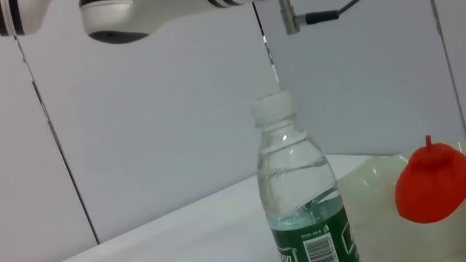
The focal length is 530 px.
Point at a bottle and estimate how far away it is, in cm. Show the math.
Pixel: (301, 197)
Endpoints: (268, 220), (341, 197)
Apparent span = sqrt((341 - 268)^2 + (220 - 197)^2) = 77 px
Real span ≈ 5.7 cm
Distance from the camera = focal length * real span / apparent span = 530 * 5.7 / 77 = 39.2 cm
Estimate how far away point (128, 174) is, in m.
0.88
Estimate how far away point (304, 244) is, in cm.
38.2
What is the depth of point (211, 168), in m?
0.94
